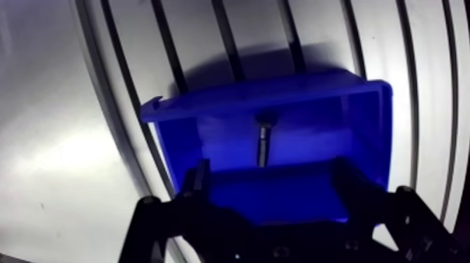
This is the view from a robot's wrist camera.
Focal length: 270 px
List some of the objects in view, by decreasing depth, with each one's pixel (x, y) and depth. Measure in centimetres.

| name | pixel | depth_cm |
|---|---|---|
| black metal bolt | [266, 121] | 22.1 |
| blue plastic bin | [321, 118] | 21.5 |

